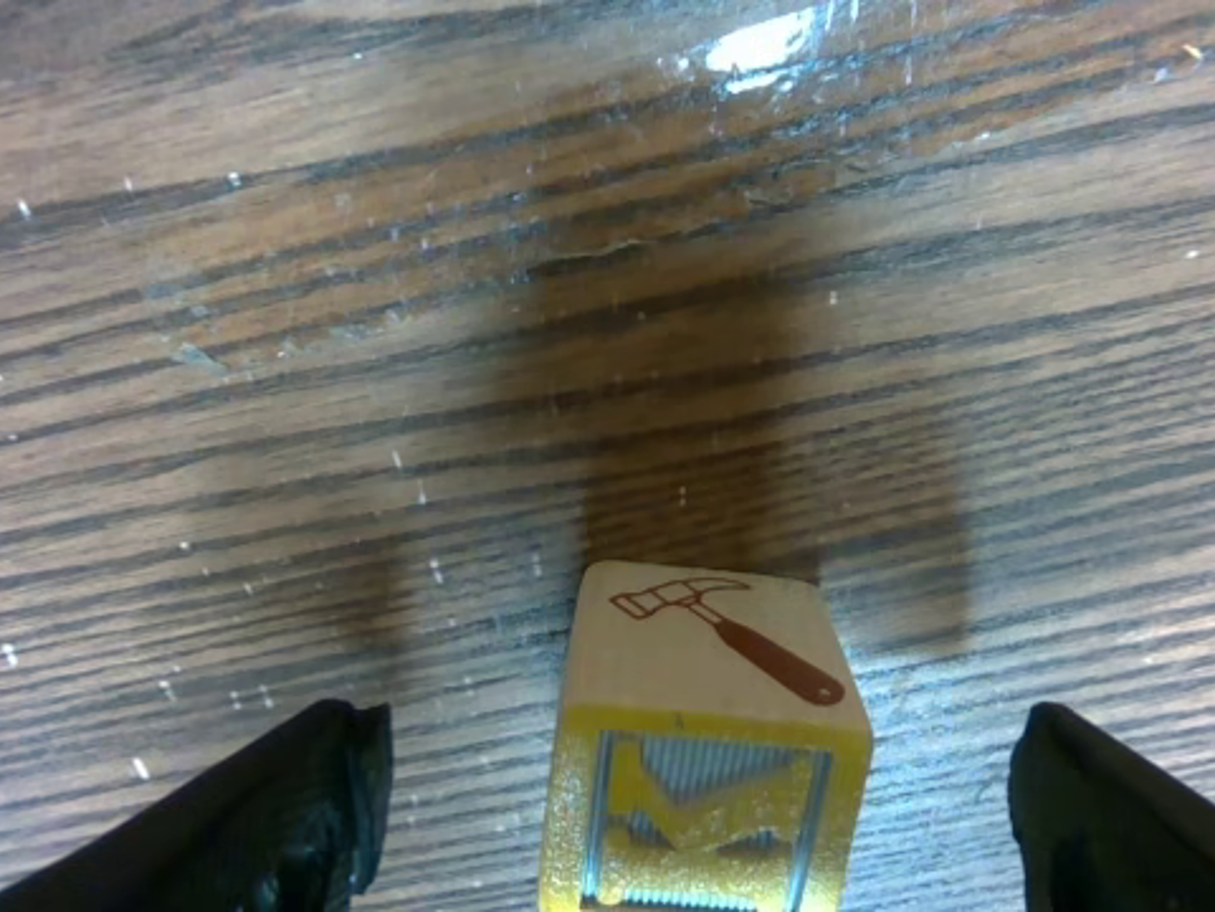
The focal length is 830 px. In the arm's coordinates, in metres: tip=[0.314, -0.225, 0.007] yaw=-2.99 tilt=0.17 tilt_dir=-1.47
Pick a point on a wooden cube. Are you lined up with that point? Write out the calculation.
Wooden cube: pixel (710, 763)
Where the gripper would land: (662, 748)
Error right in the picture: about 0.004 m
Error up in the picture: about 0.009 m
Picture right, in the arm's axes = (cos(yaw), sin(yaw)) = (cos(-2.99), sin(-2.99)) = (-0.989, -0.151)
Picture up, in the arm's axes = (-sin(yaw), cos(yaw)) = (0.151, -0.989)
Move = error right * picture right + error up * picture up = 0.004 * (-0.989, -0.151) + 0.009 * (0.151, -0.989) = (-0.003, -0.010) m
Goal = tip + move = (0.314, -0.225) + (-0.003, -0.010) = (0.311, -0.235) m
Distance to move = sqrt((-0.003)^2 + (-0.010)^2) = 0.010 m
Lined up (within 0.02 m)? 0.010 < 0.02, so yes
